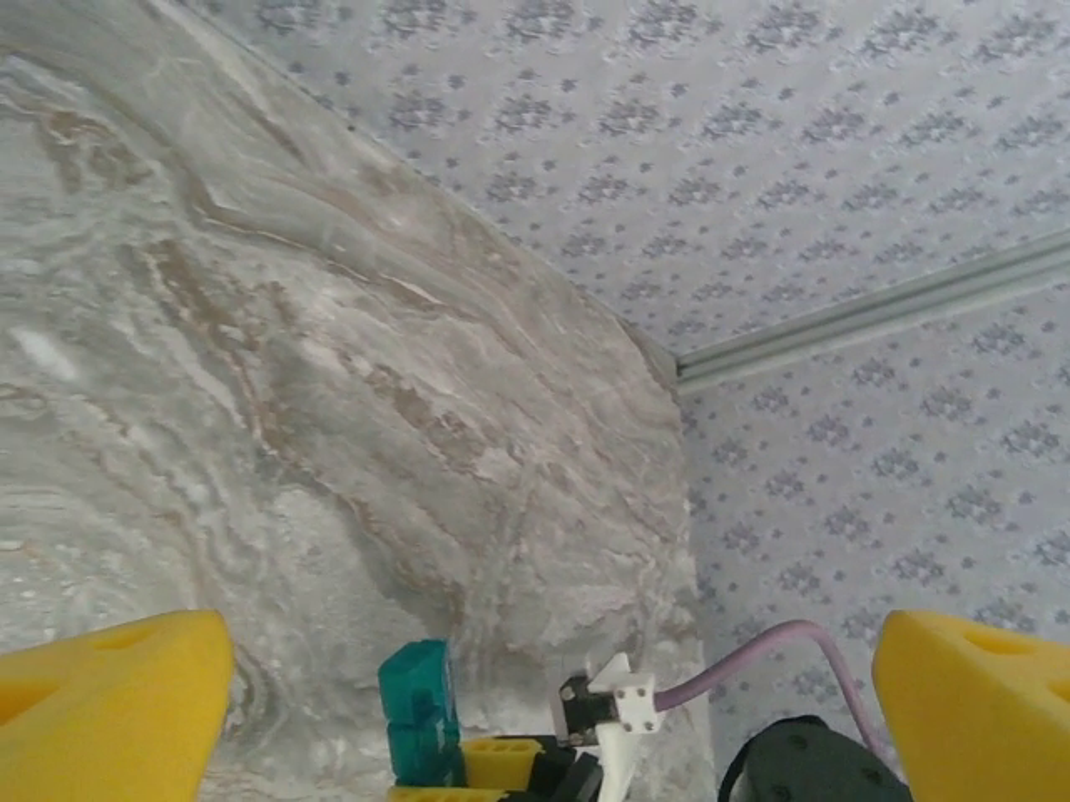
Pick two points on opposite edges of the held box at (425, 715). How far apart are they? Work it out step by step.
Physical span ~ 3.5 cm
Edges: (387, 721), (455, 711)
Span in pixels = sqrt((455 - 387)**2 + (721 - 711)**2) = 69 px
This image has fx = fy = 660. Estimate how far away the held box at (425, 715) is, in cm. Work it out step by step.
Depth = focal length * physical span / span in pixels = 660 * 3.5 / 69 = 33.5 cm
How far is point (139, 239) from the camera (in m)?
0.362
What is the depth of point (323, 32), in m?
0.463
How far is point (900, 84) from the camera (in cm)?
51.6
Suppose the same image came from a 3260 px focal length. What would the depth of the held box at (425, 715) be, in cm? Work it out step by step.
Depth = focal length * physical span / span in pixels = 3260 * 3.5 / 69 = 165.4 cm
